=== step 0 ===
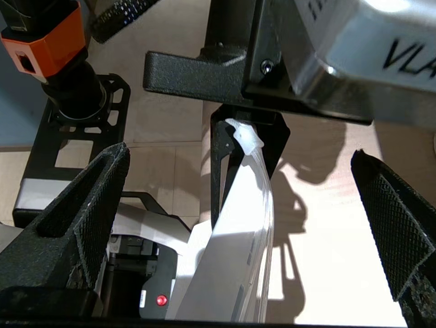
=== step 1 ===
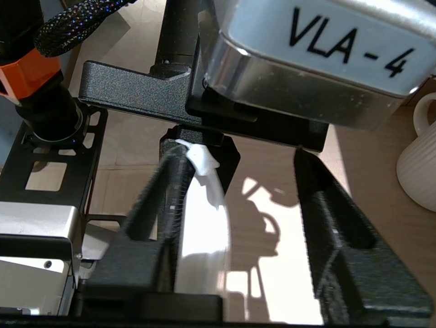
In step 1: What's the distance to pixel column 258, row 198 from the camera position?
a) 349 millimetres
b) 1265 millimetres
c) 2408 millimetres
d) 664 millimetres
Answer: a
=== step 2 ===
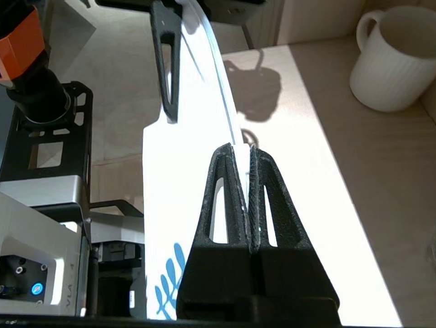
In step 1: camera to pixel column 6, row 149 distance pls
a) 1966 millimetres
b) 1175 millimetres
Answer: b
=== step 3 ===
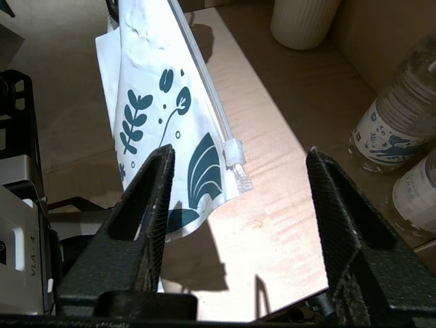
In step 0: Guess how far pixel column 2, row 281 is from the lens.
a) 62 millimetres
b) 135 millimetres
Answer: a
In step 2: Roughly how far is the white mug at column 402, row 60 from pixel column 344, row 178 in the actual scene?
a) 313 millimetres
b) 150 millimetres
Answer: b
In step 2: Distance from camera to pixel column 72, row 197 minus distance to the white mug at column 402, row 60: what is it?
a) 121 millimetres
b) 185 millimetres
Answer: b
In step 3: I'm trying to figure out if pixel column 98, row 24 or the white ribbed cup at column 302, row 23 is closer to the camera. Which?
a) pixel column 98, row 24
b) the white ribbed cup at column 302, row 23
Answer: b
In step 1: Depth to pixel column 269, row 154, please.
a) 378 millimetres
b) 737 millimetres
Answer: a
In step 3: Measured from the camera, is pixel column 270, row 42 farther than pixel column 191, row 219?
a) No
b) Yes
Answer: b
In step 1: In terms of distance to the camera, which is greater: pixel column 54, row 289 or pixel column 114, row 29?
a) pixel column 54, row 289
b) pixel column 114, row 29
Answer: b
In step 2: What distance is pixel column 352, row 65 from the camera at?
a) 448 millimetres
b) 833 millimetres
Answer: a
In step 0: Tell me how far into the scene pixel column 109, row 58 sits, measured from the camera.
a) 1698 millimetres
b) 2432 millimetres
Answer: a
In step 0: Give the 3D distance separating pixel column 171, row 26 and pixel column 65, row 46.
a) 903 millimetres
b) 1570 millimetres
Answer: b
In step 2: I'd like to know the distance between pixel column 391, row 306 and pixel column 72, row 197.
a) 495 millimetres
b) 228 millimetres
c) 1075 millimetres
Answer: a
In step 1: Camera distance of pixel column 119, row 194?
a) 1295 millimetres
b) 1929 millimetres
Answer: a
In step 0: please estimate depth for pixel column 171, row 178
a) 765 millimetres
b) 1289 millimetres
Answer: b
